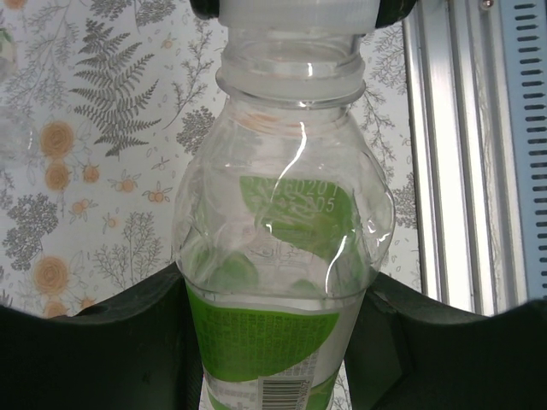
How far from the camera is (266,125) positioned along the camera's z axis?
74 millimetres

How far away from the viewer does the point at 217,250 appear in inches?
3.23

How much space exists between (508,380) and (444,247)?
0.306 m

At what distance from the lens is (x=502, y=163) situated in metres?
0.314

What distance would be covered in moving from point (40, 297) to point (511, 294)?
47.1cm

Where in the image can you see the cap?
[298, 9]

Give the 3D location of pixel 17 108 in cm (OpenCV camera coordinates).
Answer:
(-28.2, -10.8, 37.0)

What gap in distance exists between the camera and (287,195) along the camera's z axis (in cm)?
7.8

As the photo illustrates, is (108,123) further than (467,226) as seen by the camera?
Yes

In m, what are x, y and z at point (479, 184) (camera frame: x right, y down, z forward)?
(0.198, -0.021, 0.315)

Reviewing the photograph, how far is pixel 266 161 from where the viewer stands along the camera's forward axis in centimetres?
7.8

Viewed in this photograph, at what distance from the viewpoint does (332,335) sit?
8.9 cm

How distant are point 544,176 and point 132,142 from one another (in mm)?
407

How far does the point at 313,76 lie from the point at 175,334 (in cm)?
7.3

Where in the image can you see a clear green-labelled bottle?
[282, 257]

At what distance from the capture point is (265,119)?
0.238ft

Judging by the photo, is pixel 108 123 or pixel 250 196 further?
pixel 108 123

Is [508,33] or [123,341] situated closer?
[123,341]

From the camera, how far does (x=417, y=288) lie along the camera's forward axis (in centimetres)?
31.6
